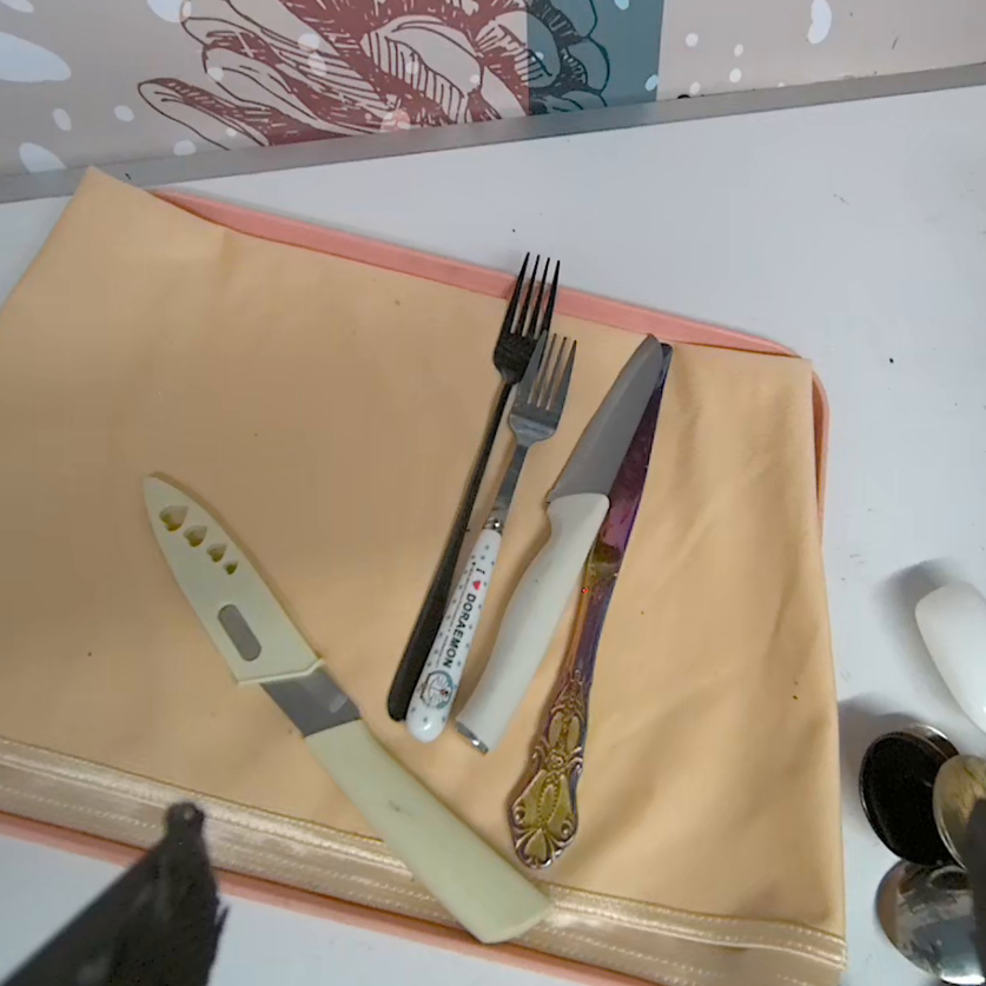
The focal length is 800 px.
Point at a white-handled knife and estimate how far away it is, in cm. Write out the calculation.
Location: (483, 888)
Edges: (146, 506), (519, 934)
Apparent size = √((519 − 146)² + (934 − 506)²) = 568 px
Real size ≈ 21.7 cm
Depth = focal length × real size / apparent size = 800 × 21.7 / 568 = 30.6 cm
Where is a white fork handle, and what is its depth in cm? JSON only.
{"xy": [444, 663], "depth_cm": 31.4}
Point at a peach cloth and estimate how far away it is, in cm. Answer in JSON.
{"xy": [12, 663], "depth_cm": 30.6}
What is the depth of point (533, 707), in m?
0.319
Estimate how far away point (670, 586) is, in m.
0.349
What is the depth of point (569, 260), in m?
0.432
